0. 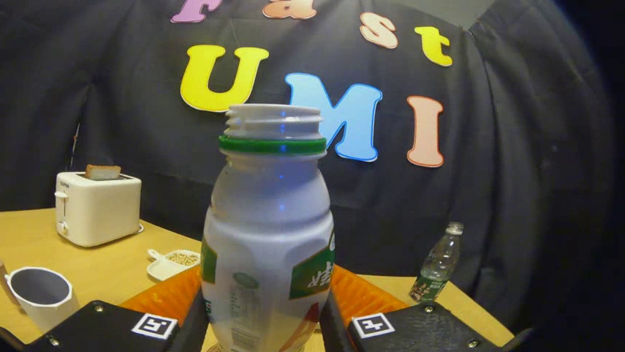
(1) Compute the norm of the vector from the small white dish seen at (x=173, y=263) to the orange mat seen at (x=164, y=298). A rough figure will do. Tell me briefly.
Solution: ~396 mm
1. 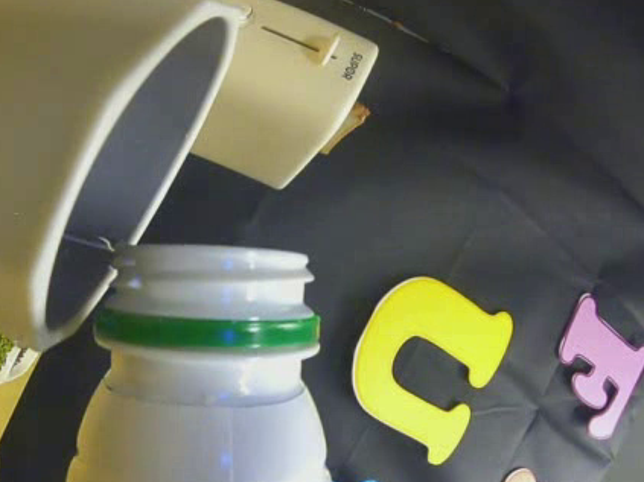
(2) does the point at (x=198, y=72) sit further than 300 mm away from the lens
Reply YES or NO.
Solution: NO
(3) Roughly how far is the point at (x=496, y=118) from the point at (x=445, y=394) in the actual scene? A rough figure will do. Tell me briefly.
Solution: Just about 786 mm.
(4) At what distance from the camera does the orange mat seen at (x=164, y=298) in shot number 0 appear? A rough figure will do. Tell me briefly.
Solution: Estimated at 80 mm.
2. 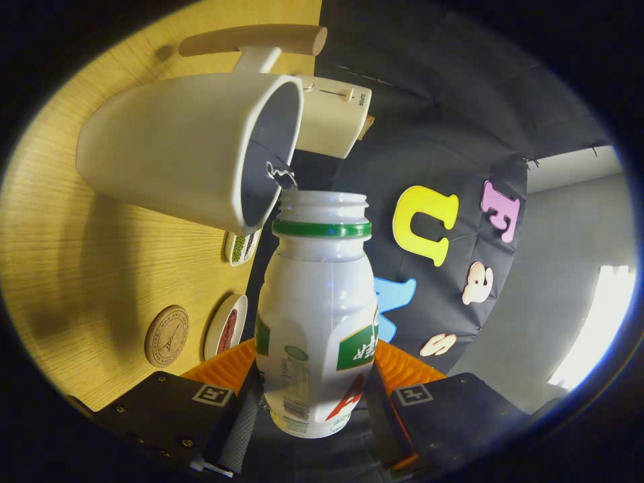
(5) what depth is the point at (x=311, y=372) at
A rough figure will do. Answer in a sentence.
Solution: The depth is 76 mm.
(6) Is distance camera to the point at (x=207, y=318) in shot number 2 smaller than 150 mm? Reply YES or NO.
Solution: NO
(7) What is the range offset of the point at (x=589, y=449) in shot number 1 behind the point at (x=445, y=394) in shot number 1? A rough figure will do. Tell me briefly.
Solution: 162 mm more distance.
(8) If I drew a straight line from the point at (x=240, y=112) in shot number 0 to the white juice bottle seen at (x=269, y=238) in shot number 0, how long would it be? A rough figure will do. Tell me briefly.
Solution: Estimated: 49 mm.
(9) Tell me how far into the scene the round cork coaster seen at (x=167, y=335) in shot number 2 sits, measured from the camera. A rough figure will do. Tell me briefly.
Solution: Roughly 183 mm.
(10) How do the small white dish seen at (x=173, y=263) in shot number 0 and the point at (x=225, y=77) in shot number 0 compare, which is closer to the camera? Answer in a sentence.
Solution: The small white dish seen at (x=173, y=263) in shot number 0 is in front.
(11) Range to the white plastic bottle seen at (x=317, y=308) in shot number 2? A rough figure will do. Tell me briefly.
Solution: Somewhere near 74 mm.
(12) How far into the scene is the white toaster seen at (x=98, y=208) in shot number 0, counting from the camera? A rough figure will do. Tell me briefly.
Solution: Depth: 337 mm.
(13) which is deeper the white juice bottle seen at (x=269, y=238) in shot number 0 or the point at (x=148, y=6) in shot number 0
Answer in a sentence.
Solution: The point at (x=148, y=6) in shot number 0 is further away.
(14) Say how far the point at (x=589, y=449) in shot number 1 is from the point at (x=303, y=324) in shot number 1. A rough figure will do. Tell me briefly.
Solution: Straight line: 1353 mm.
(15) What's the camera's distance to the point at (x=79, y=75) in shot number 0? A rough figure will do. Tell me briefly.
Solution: Around 716 mm.
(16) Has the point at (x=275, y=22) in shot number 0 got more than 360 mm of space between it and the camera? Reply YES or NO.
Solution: YES
